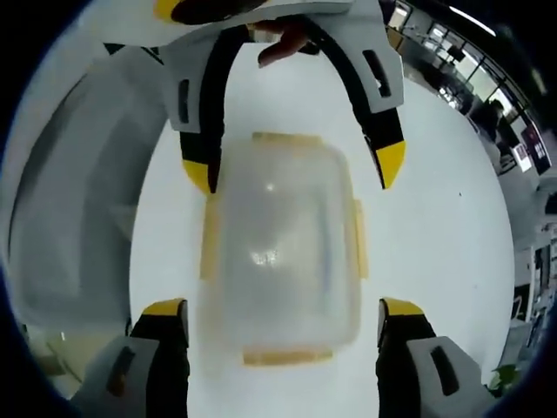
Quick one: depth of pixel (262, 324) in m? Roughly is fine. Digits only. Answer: 0.17
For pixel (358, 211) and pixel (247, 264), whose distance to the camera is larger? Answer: pixel (358, 211)
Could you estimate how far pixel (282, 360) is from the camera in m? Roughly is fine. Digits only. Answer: 0.15
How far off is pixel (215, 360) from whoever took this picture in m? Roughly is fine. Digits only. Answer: 0.15
